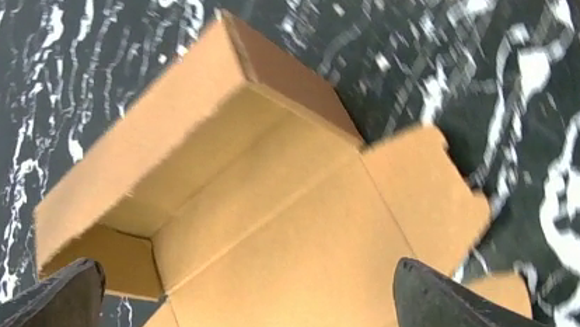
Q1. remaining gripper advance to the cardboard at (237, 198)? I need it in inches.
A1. roughly 6.0 inches

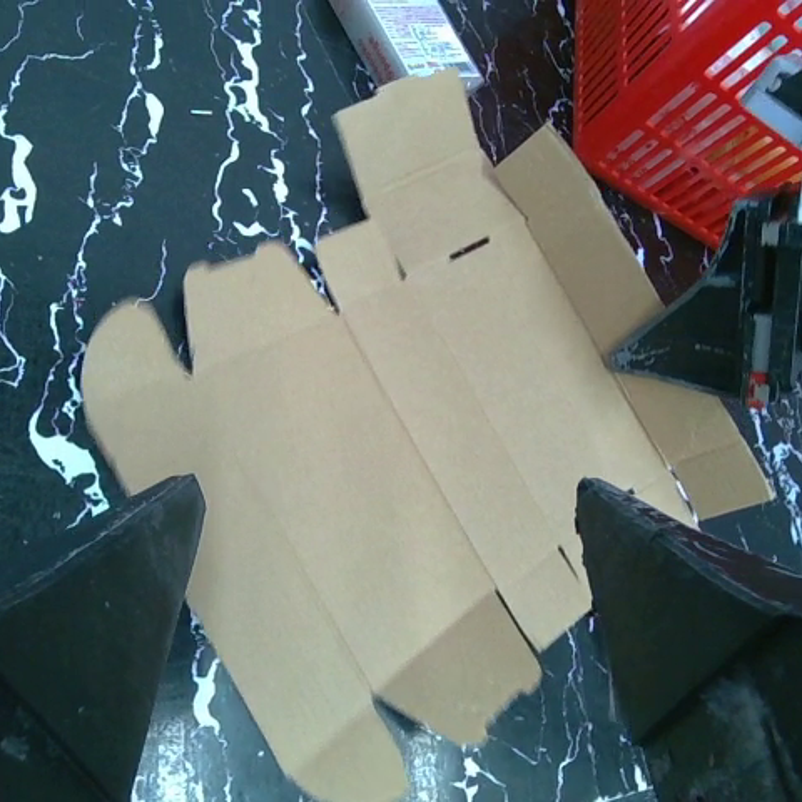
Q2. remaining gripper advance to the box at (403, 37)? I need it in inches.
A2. roughly 14.5 inches

